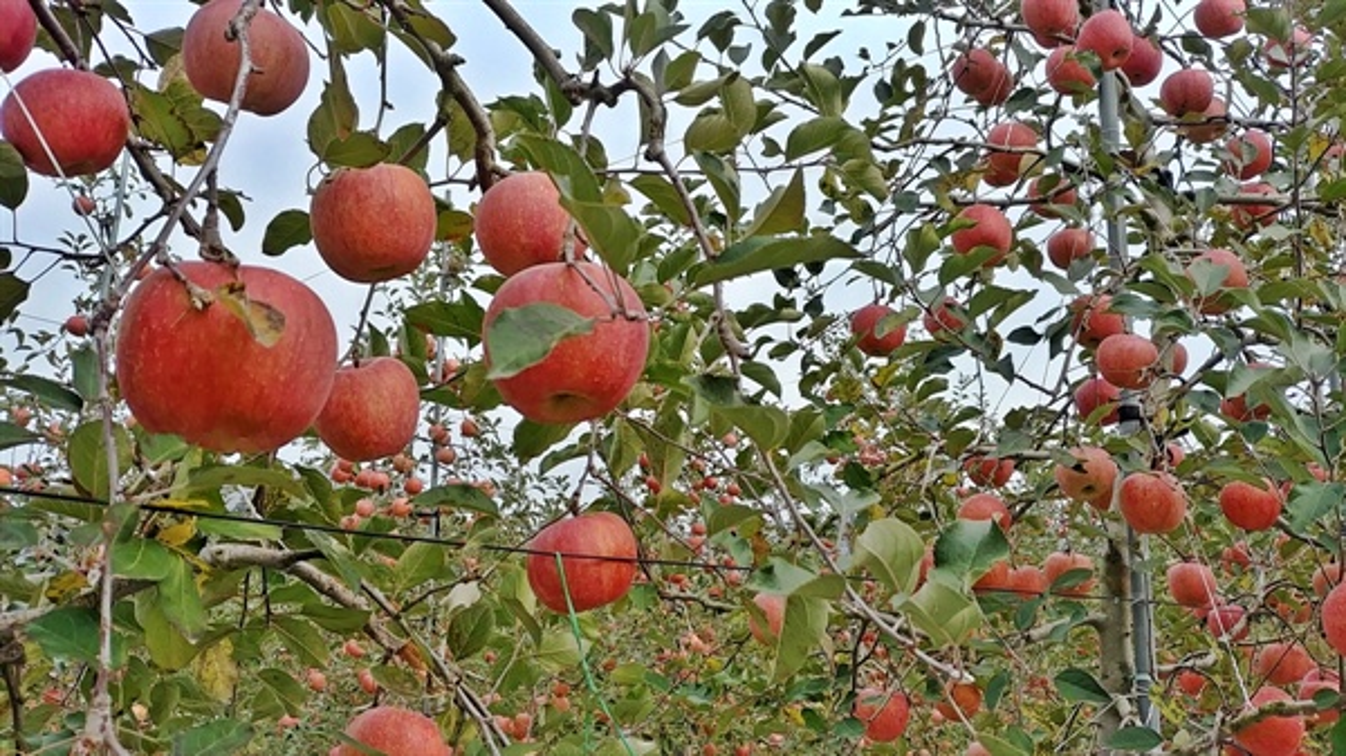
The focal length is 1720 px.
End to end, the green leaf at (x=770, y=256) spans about 2.8 inches.
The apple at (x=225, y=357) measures 3.8 inches across.
